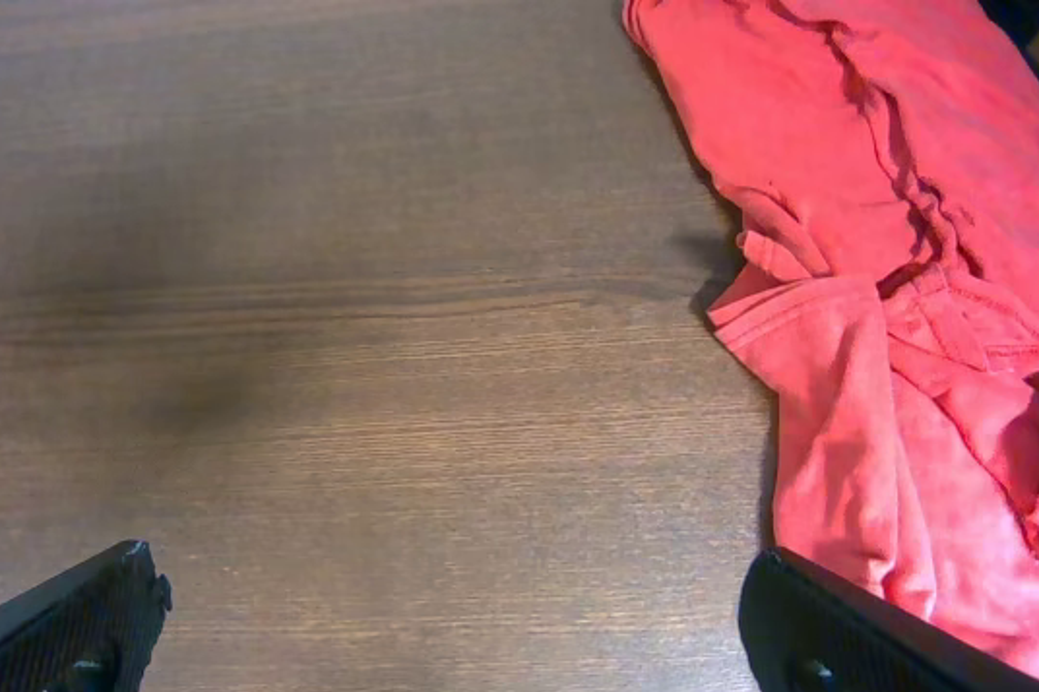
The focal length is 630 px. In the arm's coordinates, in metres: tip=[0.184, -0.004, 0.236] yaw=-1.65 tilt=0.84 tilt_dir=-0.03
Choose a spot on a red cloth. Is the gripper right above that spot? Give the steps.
Red cloth: at (884, 148)
Spot straight below the gripper: (481, 610)
Error right in the picture: about 0.260 m
Error up in the picture: about 0.270 m
Picture right, in the arm's axes = (cos(yaw), sin(yaw)) = (cos(-1.65), sin(-1.65)) = (-0.079, -0.997)
Picture up, in the arm's axes = (-sin(yaw), cos(yaw)) = (0.997, -0.079)
Move = error right * picture right + error up * picture up = 0.260 * (-0.079, -0.997) + 0.270 * (0.997, -0.079) = (0.249, -0.281) m
New position = tip + move = (0.184, -0.004) + (0.249, -0.281) = (0.433, -0.285) m
Distance to move = sqrt(0.249^2 + (-0.281)^2) = 0.375 m
Lined up (within 0.02 m)? 0.375 >= 0.02, so no
